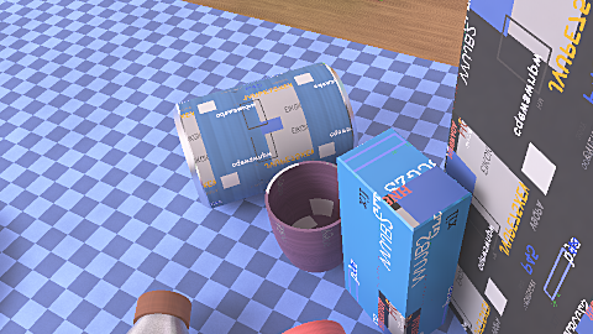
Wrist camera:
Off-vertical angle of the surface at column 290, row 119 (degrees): 50 deg
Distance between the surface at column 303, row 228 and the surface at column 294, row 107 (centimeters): 7.9 centimetres
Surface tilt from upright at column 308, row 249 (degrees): 3 deg
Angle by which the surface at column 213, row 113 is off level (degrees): 9 deg
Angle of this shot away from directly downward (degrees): 44 deg
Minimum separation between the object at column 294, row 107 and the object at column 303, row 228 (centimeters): 1.2 centimetres
